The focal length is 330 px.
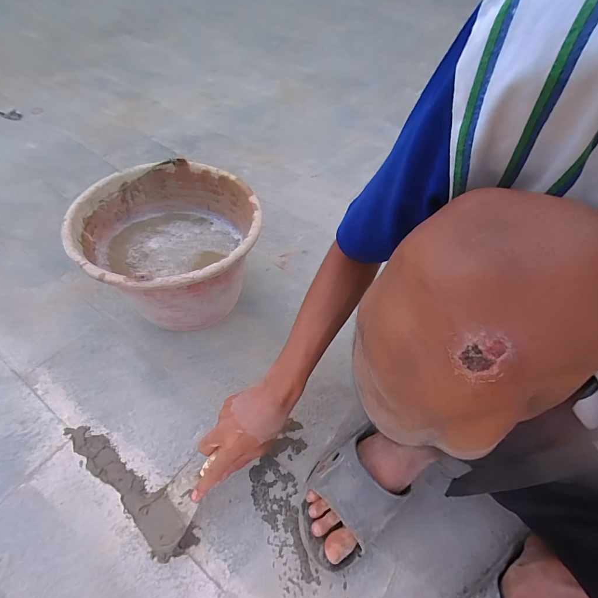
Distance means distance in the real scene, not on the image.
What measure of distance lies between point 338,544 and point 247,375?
0.894 ft

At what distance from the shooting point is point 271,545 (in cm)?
42.6

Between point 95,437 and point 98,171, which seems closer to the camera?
point 95,437

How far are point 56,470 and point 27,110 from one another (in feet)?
3.881

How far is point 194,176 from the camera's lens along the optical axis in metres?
0.604

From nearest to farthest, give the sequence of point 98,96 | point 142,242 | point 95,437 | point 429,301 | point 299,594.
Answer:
1. point 429,301
2. point 299,594
3. point 95,437
4. point 142,242
5. point 98,96

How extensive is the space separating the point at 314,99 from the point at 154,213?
0.924 m

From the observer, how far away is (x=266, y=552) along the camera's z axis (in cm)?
42.1

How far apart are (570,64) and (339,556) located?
0.498 meters

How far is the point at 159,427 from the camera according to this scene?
0.501 metres

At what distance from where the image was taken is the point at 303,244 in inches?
30.33

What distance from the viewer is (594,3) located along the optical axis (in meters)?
0.126

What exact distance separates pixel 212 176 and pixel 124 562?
1.919ft

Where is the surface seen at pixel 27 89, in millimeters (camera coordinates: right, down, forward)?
(-954, -739, 1153)

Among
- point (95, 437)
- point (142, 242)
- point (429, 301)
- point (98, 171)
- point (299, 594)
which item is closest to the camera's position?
point (429, 301)

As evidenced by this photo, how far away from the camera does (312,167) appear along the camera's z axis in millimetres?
975

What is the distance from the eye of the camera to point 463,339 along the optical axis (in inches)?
4.98

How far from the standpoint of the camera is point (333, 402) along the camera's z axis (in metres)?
0.548

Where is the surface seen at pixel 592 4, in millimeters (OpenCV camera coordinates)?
(114, -115, 126)

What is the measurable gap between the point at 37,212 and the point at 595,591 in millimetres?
1118

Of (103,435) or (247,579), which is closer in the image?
(247,579)

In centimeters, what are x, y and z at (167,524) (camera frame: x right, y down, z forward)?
(-15.6, 26.9, 38.9)

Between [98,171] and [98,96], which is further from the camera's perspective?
[98,96]
